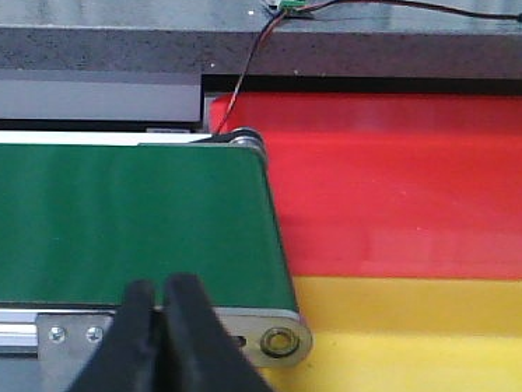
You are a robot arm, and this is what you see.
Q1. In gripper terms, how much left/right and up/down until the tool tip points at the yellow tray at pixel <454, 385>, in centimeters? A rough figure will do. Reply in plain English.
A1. The alignment correction needed for the yellow tray at pixel <454, 385> in the end effector's frame is 14 centimetres to the right and 16 centimetres down.

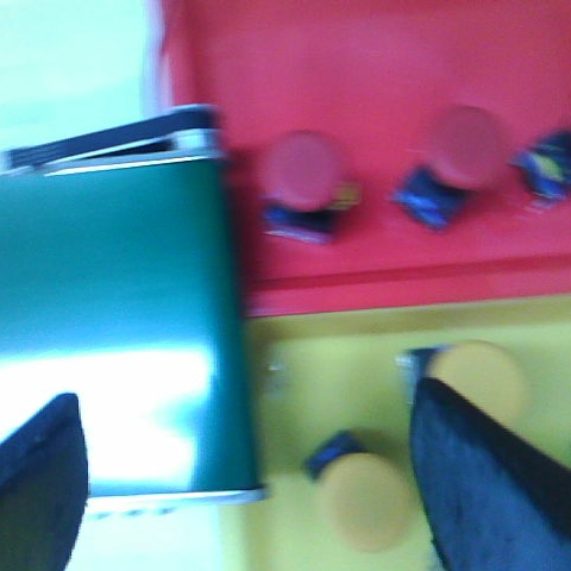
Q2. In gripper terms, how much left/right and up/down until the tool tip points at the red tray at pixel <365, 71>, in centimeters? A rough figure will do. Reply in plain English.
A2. The alignment correction needed for the red tray at pixel <365, 71> in the end effector's frame is 7 centimetres to the right and 6 centimetres up.

